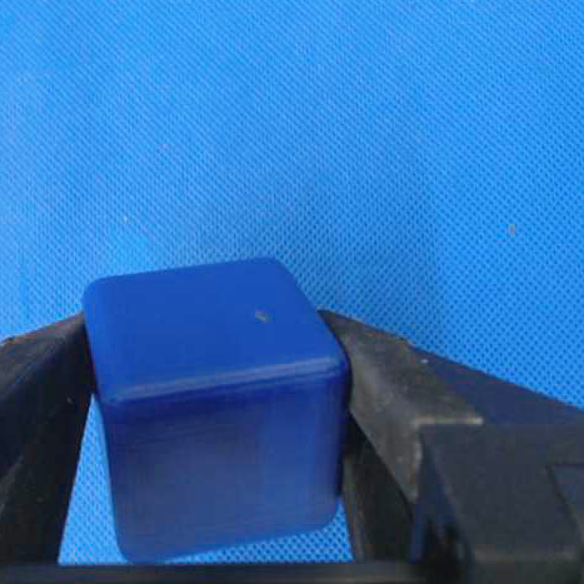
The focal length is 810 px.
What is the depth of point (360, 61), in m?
0.21
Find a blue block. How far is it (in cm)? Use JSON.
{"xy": [215, 408], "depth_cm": 11.7}
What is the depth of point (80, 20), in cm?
22.1
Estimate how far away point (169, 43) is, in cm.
21.8
